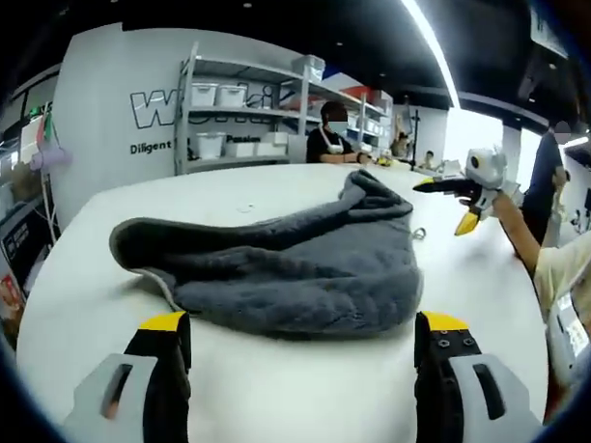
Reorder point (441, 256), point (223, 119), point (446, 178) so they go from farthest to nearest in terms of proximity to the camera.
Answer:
1. point (223, 119)
2. point (446, 178)
3. point (441, 256)

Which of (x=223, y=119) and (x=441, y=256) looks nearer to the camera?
(x=441, y=256)

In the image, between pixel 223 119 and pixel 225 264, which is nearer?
pixel 225 264

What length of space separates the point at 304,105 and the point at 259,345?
270.9 centimetres

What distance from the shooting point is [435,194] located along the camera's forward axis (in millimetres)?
770

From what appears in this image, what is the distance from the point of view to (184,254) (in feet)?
0.622

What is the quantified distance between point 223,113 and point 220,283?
2535 mm

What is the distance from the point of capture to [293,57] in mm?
2617

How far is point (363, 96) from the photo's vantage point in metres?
3.143

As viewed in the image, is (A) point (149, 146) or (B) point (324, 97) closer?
(A) point (149, 146)

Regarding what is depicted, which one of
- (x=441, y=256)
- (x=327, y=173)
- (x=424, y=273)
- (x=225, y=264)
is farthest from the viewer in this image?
(x=327, y=173)

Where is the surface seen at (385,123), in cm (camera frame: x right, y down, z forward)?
(231.3, -256.2, 448.9)

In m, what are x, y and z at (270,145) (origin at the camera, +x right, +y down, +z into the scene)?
(-0.304, -0.931, 2.372)

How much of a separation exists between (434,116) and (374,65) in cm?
278.1

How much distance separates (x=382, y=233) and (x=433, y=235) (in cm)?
12.8

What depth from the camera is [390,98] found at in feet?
14.618

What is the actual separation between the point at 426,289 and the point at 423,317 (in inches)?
5.64

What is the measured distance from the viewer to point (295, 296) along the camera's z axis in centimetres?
15.4

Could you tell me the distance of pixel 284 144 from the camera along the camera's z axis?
2484 mm

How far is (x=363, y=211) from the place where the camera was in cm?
37.5

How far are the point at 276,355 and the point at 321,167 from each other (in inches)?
45.21

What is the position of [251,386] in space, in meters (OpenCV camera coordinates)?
(-0.030, 0.110, 0.102)

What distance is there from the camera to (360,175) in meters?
0.474
